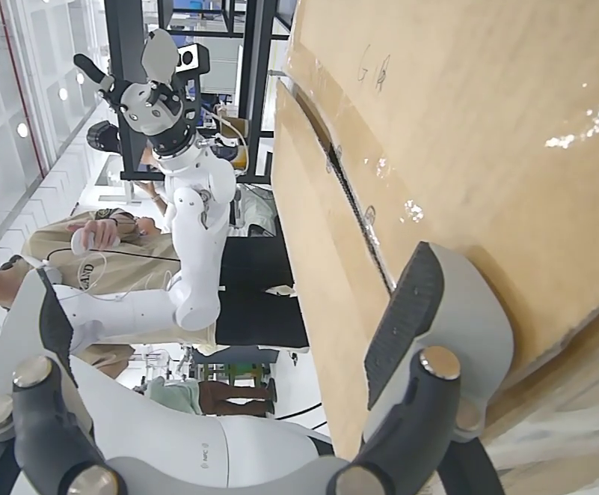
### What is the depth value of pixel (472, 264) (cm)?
Approximately 9.8 centimetres.

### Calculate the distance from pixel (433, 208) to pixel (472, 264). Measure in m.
Approximately 0.022 metres.

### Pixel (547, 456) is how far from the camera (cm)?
Approximately 12.3 centimetres.

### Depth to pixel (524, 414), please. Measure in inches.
Approximately 3.6 inches.

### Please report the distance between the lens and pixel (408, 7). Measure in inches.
Approximately 4.9 inches.

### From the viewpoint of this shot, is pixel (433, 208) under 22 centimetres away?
Yes.

